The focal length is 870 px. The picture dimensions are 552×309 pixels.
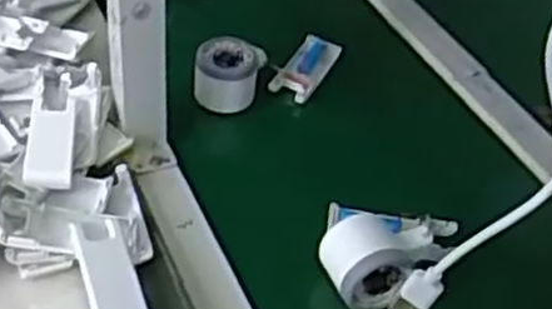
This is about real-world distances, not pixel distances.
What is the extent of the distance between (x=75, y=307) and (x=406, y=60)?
46.9 centimetres

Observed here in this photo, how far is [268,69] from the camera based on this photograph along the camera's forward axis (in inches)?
34.25

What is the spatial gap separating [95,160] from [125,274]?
127 mm

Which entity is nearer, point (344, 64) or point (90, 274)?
point (90, 274)

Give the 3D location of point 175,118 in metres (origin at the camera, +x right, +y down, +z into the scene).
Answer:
(-0.099, -0.036, 0.857)

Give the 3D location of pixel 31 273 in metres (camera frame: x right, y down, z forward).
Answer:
(-0.184, 0.090, 0.648)

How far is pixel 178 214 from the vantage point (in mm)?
731

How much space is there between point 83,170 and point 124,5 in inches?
5.60

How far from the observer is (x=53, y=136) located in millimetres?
728

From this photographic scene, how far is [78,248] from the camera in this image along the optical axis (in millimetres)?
657

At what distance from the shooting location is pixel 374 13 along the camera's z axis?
3.273ft

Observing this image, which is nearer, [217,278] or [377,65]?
[217,278]

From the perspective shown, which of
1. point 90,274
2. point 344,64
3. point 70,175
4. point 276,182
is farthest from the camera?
point 344,64

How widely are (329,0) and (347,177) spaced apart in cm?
29.9

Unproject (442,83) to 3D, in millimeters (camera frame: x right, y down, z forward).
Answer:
(173, -74, 924)

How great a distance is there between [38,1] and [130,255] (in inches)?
14.48

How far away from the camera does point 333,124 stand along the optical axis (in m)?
0.868

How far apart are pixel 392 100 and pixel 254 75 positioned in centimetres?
15.6

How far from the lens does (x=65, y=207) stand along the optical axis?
679 millimetres

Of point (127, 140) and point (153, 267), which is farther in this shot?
point (127, 140)

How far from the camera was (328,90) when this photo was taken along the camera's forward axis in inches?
35.54

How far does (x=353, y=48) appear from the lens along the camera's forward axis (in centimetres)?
94.6

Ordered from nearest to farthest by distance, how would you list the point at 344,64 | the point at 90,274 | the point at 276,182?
the point at 90,274 < the point at 276,182 < the point at 344,64
